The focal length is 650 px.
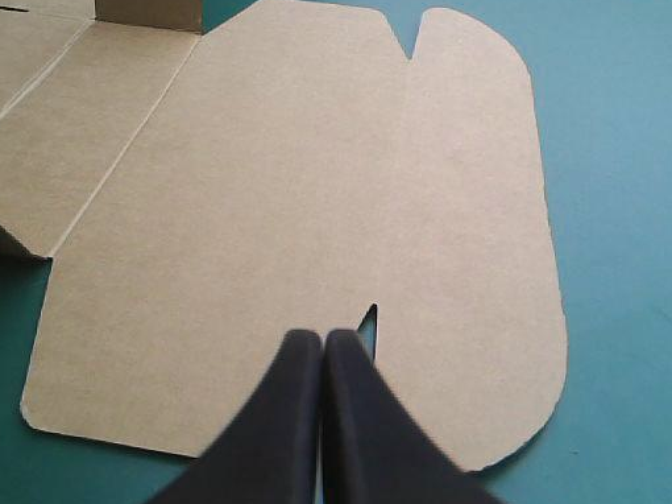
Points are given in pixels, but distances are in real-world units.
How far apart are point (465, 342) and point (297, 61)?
0.951 feet

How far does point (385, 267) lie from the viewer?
14.75 inches

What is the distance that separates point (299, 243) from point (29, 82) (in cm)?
24.9

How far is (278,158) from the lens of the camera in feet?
1.43

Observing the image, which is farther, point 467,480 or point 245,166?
point 245,166

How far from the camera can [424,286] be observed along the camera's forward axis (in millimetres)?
366

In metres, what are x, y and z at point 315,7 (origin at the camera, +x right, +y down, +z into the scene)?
(-0.019, -0.228, 0.593)

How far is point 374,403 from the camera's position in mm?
93

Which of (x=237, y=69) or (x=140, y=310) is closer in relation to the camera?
(x=140, y=310)

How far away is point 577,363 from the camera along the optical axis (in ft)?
1.12

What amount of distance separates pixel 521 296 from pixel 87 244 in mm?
243

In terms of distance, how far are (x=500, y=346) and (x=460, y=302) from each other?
31 millimetres

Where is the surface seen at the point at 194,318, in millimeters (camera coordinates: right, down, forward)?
(-73, 34, 336)

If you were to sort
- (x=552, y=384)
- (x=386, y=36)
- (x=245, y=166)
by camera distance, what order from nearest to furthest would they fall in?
(x=552, y=384) → (x=245, y=166) → (x=386, y=36)

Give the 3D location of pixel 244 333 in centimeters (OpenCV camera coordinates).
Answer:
(-4.6, 4.1, 33.1)

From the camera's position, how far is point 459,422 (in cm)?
30.8

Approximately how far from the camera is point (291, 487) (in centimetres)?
7.3

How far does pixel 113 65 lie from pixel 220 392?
11.95 inches

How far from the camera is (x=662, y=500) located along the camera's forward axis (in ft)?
0.96

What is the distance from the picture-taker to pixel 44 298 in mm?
336

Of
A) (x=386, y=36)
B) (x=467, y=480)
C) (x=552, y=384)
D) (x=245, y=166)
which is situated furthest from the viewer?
(x=386, y=36)

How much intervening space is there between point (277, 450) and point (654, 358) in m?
0.32

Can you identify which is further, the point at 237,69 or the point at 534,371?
the point at 237,69
